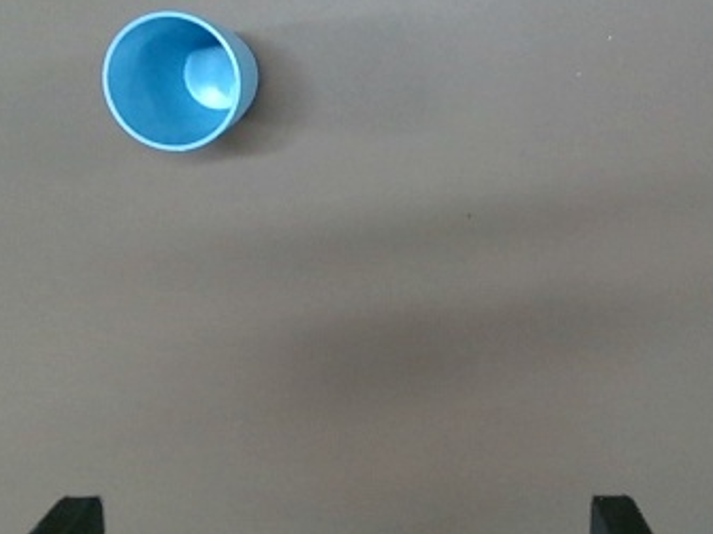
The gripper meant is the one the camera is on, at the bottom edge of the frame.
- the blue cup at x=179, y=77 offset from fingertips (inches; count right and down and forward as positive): -5.4, -4.4, 15.5
